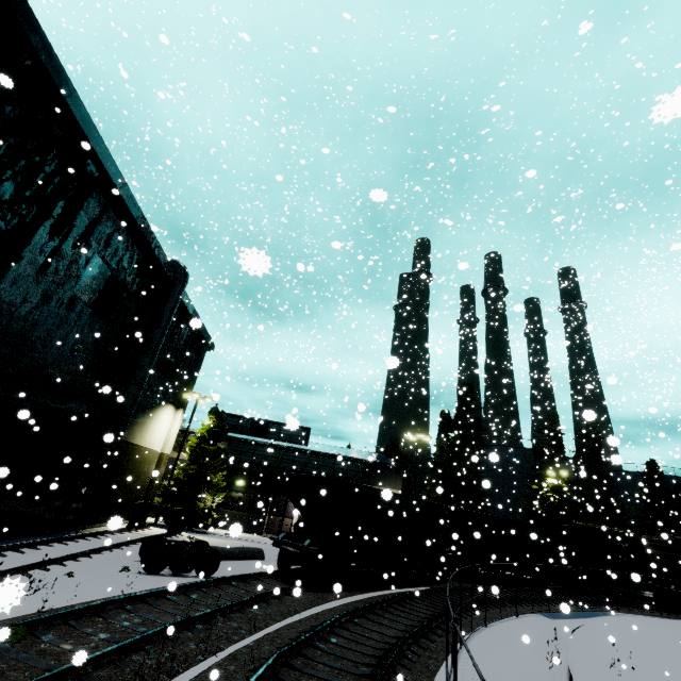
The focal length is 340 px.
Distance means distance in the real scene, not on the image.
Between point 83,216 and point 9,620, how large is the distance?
1506 centimetres

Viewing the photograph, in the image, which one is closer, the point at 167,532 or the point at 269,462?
the point at 167,532

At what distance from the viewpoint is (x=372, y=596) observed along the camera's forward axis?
15.2 metres

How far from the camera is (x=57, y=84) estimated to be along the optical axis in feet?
39.6

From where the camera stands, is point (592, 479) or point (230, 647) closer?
point (230, 647)

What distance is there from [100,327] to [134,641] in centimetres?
1577

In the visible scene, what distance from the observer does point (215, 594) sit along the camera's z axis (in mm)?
11305

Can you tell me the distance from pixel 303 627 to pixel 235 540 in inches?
695

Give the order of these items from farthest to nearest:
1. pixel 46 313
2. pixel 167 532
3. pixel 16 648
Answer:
pixel 167 532
pixel 46 313
pixel 16 648

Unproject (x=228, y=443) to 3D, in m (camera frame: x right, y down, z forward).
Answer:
(-10.78, 9.86, 32.69)

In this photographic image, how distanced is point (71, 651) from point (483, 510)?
4009 centimetres

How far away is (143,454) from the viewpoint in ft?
83.7

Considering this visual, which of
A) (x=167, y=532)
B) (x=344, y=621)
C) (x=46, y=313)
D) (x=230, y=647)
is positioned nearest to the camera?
(x=230, y=647)

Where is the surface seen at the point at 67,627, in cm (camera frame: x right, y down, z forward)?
(-592, 622, 739)

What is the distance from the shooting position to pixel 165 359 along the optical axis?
26.5 m

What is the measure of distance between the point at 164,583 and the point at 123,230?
1696 centimetres

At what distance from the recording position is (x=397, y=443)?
164 ft

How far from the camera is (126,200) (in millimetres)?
16797

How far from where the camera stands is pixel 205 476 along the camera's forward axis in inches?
1043

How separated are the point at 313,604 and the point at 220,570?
5.20 metres

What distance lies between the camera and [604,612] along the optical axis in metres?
21.6

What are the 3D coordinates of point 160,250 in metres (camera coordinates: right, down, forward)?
(-10.97, -5.47, 20.72)

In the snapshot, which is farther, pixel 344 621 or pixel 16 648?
pixel 344 621
